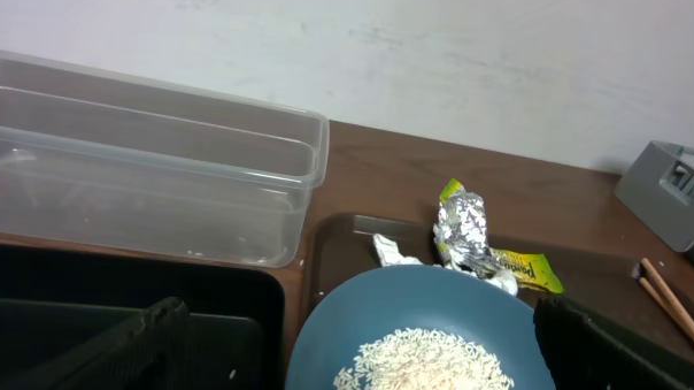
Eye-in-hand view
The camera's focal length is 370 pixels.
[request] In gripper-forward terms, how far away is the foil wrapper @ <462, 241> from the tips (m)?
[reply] About 0.229 m, forward only.
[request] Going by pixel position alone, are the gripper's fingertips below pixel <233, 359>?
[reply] No.
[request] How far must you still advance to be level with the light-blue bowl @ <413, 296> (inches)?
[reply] 5.9 in from the fingertips.
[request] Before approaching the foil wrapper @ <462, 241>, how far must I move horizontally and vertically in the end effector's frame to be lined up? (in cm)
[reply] You'd move 9.7 cm right and 13.6 cm down.
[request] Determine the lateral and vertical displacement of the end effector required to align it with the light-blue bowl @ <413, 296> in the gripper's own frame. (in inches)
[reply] It's 1.6 in right and 5.2 in down.
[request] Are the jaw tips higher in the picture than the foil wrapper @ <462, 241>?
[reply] No.
